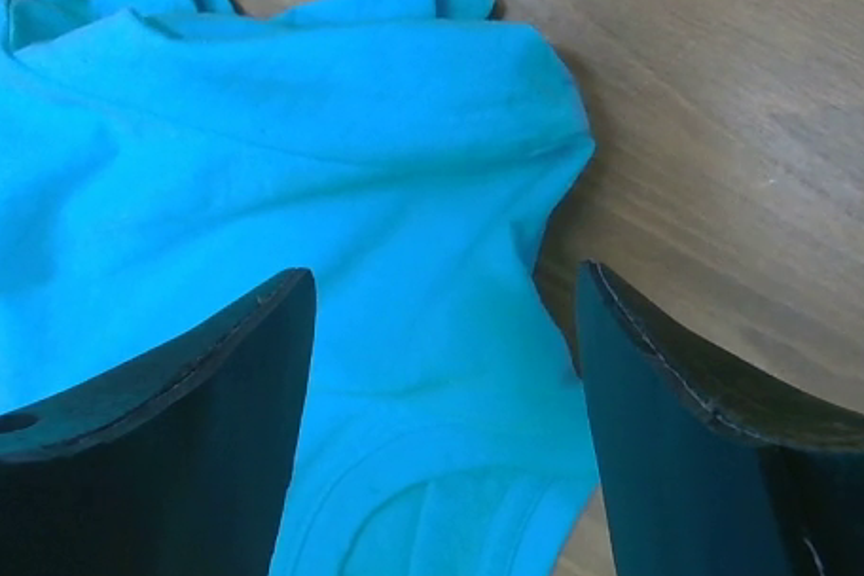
<question>Must the end effector translate rightward to align with the cloth at pixel (93, 165)? (yes/no)</question>
<answer>No.</answer>
<question>How far does the arm still need to advance before the fingertips are even with the cloth at pixel (93, 165)? Round it.</question>
<answer>Still 8 cm.</answer>
